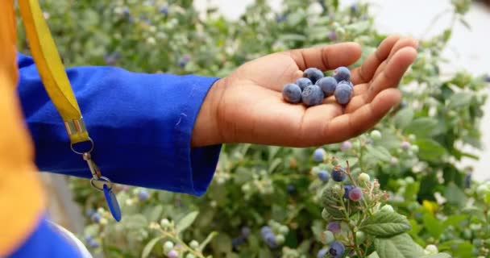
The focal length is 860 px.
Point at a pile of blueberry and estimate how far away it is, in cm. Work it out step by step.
Position in the image: (320, 87)
Endpoints: (282, 93), (351, 83)
Size in the image = sqrt((351 - 282)**2 + (93 - 83)**2) = 70 px
True size ~ 5.3 cm
Depth = focal length * true size / size in the image = 860 * 5.3 / 70 = 65.1 cm
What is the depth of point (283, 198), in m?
0.901
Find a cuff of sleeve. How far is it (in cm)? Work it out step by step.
Position in the image: (195, 156)
Endpoints: (194, 194), (195, 76)
Size in the image = sqrt((195 - 194)**2 + (194 - 76)**2) = 118 px
True size ~ 9.7 cm
Depth = focal length * true size / size in the image = 860 * 9.7 / 118 = 70.7 cm
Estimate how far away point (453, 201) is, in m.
0.883
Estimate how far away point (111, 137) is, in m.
0.695
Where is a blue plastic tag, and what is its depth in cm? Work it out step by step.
Position in the image: (112, 203)
Endpoints: (105, 184), (119, 220)
Size in the image = sqrt((119 - 105)**2 + (220 - 184)**2) = 39 px
True size ~ 3.2 cm
Depth = focal length * true size / size in the image = 860 * 3.2 / 39 = 70.6 cm
